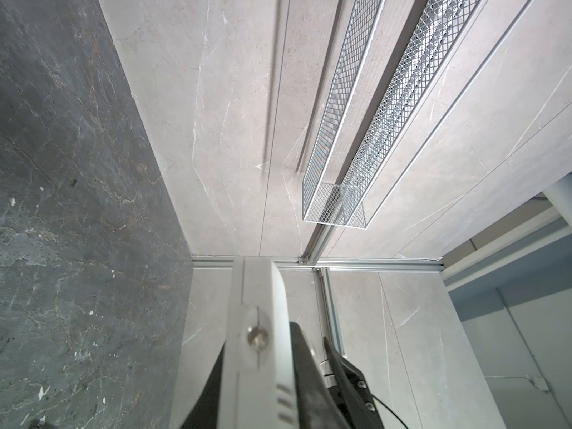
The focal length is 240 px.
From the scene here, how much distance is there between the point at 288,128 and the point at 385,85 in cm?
17.0

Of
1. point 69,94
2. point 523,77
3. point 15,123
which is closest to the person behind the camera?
point 15,123

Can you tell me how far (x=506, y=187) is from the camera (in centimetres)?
64.4

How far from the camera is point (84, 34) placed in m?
0.225

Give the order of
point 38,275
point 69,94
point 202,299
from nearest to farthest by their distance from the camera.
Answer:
point 38,275
point 69,94
point 202,299

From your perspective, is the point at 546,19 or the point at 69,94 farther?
the point at 546,19

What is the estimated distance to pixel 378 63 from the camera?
0.367 m

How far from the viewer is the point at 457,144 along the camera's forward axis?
510 millimetres

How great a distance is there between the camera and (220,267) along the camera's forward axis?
0.870 meters

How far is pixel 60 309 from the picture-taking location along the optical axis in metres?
0.215

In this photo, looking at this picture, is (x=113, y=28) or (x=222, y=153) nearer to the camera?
(x=113, y=28)

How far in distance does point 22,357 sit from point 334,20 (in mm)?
465

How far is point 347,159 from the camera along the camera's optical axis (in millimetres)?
521

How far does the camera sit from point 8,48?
5.93 inches

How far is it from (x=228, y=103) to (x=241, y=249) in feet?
1.718

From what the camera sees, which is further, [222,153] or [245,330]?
[222,153]

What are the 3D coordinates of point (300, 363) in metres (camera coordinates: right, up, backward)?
(0.004, -0.039, -0.070)

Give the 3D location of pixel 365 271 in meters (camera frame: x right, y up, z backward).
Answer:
(0.300, -0.202, -0.962)

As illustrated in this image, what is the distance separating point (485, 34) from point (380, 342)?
0.792m

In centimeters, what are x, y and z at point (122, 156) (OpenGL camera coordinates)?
(-22.8, 7.5, -31.1)

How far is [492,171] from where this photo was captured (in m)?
0.587

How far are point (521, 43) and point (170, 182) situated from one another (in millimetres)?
639

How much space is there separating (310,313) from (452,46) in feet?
2.534
